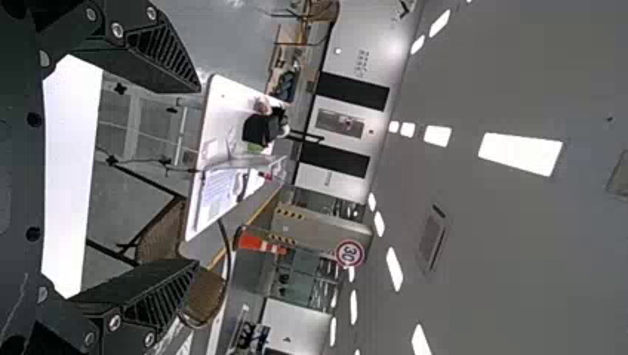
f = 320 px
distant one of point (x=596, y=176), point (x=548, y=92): point (x=548, y=92)
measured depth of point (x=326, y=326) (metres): 10.03
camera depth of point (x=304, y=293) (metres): 10.07
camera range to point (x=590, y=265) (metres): 1.84
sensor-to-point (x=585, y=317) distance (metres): 1.79
